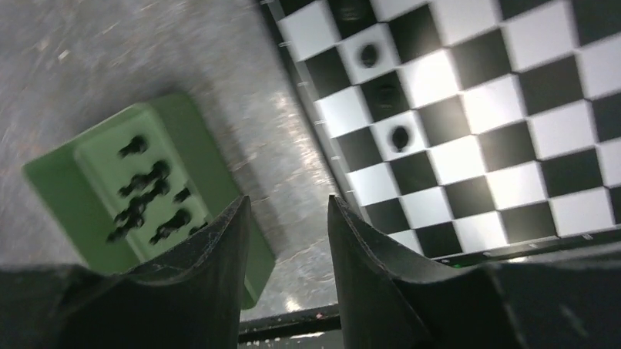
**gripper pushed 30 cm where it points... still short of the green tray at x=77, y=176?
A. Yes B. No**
B. No

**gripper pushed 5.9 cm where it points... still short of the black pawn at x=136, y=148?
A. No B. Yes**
B. Yes

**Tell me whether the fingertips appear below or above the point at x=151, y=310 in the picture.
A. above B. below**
A. above

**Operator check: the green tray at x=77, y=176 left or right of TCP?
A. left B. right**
A. left

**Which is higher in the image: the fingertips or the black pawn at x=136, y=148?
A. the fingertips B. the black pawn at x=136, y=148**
B. the black pawn at x=136, y=148

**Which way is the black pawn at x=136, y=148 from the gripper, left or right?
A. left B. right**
A. left

